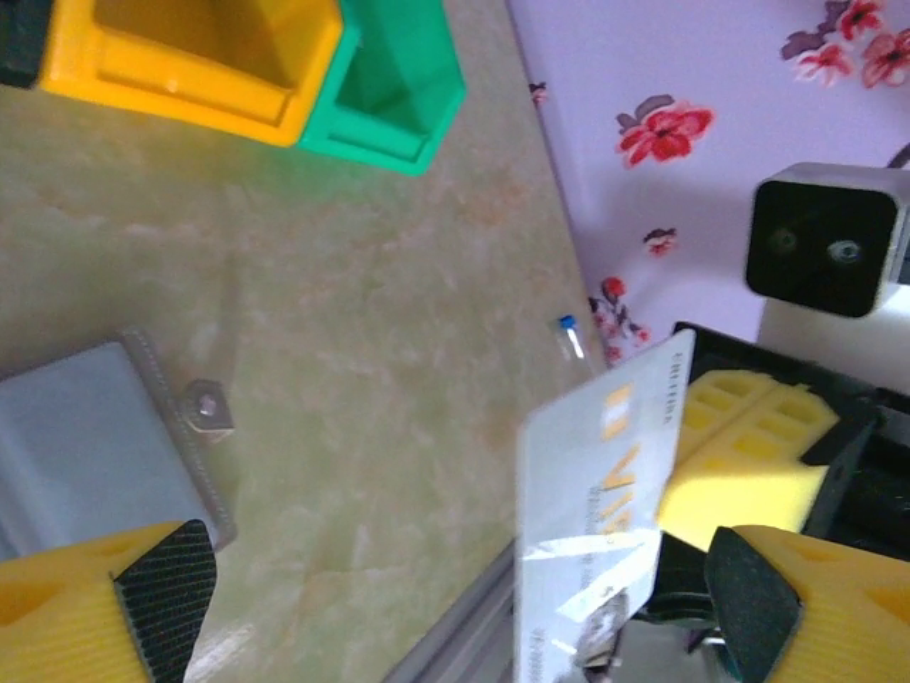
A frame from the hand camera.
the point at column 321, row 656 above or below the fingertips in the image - Below
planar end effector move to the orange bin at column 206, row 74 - Left 11 cm, then up 6 cm
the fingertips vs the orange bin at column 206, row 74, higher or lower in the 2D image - Lower
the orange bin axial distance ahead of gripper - 20 cm
